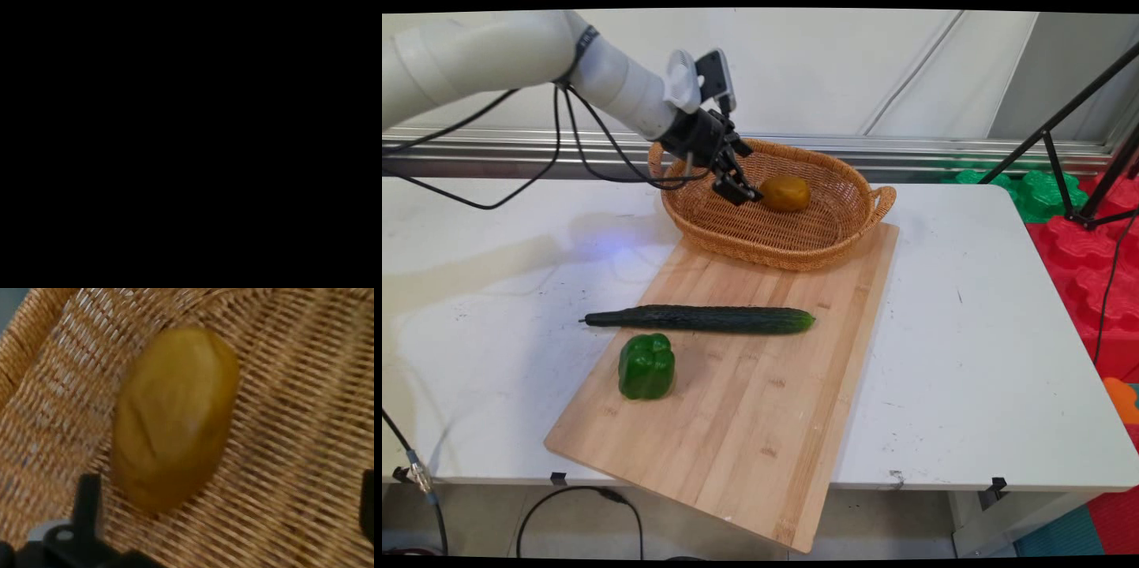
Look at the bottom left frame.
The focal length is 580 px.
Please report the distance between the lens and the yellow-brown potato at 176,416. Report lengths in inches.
10.1 inches
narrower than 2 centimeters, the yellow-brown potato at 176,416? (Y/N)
N
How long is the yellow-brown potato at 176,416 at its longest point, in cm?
9.1 centimeters
